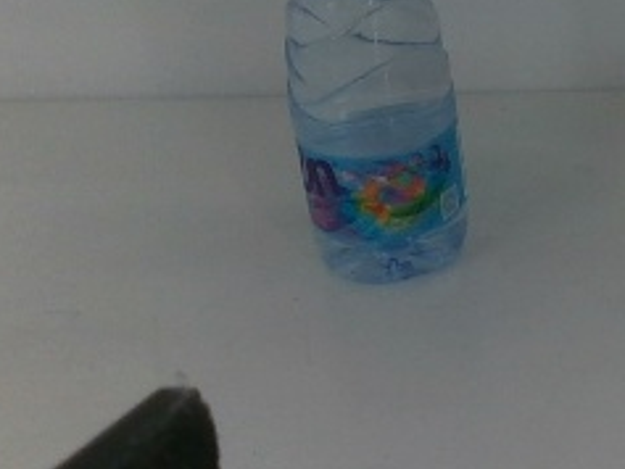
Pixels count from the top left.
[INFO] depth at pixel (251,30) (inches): 26.4
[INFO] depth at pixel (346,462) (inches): 15.6
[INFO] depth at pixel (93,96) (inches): 28.2
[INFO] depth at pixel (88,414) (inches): 17.4
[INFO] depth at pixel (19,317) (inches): 20.1
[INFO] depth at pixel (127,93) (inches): 28.0
